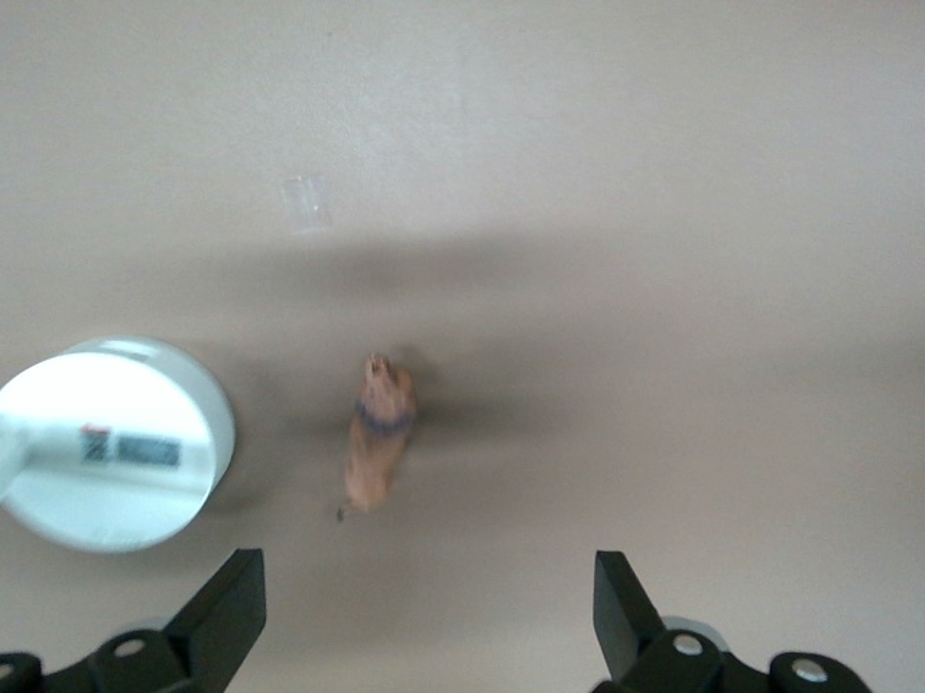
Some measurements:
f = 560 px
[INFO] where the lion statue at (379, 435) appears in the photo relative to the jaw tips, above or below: above
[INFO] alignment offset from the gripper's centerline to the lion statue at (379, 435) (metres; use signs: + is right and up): [-0.034, +0.010]
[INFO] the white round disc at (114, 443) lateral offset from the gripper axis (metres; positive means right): -0.184
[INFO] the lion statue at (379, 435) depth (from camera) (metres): 0.284
